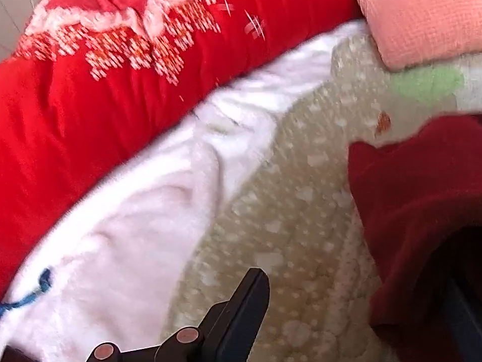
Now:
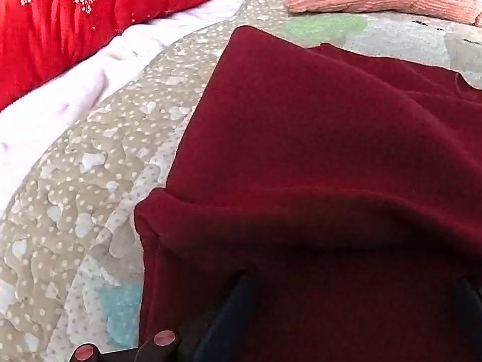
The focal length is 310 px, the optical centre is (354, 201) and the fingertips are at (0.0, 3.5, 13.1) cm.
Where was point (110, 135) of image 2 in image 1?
[276, 230]
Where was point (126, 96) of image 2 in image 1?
[269, 181]
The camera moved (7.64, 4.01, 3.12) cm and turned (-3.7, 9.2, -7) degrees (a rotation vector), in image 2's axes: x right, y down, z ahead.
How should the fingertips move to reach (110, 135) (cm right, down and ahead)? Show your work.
Same point in image 1: (276, 230)
Lens distortion: too large to triangulate
Depth by eye: about 15.0 cm
Right of the camera: about -15.6 cm
Down from the camera: about -4.2 cm
From the fingertips = (right, down, depth) - fingertips = (-15.6, -4.2, 15.0) - (0.0, 3.5, 13.1) = (-15.6, -7.7, 1.9) cm
If I closed now, would that point be between the fingertips? no
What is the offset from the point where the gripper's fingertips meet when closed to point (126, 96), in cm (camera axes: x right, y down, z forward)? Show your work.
Same point in image 1: (269, 181)
Lens distortion: too large to triangulate
Depth by eye: about 17.6 cm
Right of the camera: about -17.1 cm
Down from the camera: about -7.9 cm
From the fingertips = (right, down, depth) - fingertips = (-17.1, -7.9, 17.6) - (0.0, 3.5, 13.1) = (-17.1, -11.4, 4.5) cm
If I closed now, would that point be between the fingertips? no
